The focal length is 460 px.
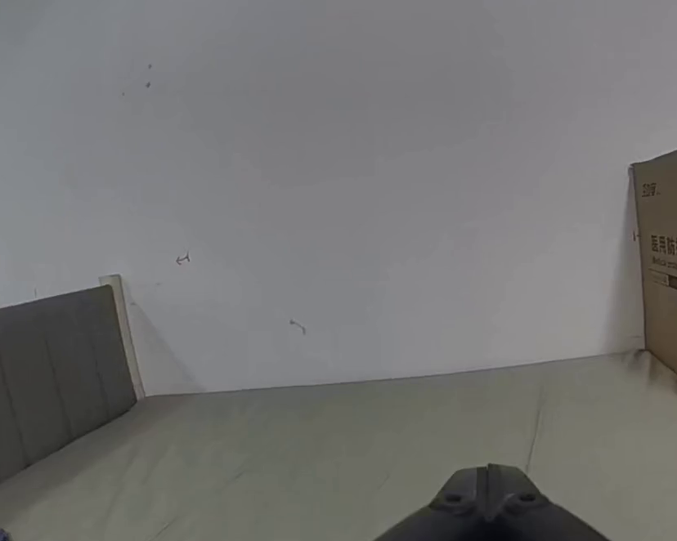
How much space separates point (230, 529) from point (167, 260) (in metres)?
0.92

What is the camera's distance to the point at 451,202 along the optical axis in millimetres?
1133

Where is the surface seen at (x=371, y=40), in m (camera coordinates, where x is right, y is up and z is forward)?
(0.057, 0.609, 1.149)

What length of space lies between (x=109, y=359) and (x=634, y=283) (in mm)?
1493

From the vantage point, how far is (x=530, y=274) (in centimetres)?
109.7

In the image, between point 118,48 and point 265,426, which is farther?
point 118,48

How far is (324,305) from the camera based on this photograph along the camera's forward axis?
4.087 feet

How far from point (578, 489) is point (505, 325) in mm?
642

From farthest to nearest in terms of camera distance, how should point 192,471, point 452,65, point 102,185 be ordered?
point 102,185, point 452,65, point 192,471

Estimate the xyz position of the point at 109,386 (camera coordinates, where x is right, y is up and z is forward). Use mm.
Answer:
(-693, -323, 1270)

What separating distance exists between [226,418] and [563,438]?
77.6 cm

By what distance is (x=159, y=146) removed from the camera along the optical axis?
4.399ft

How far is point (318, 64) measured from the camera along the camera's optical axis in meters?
1.19

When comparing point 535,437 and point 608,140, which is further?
point 608,140

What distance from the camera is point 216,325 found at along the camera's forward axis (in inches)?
52.68

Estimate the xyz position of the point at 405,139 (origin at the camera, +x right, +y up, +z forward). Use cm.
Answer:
(15.9, 33.5, 114.9)

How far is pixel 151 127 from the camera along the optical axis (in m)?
1.34

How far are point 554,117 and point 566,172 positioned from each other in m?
0.15

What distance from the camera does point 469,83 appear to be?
109.1cm

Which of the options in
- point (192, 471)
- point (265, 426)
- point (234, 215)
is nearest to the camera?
point (192, 471)

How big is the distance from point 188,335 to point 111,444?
0.43m

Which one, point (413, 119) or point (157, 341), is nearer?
point (413, 119)

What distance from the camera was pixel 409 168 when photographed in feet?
3.78
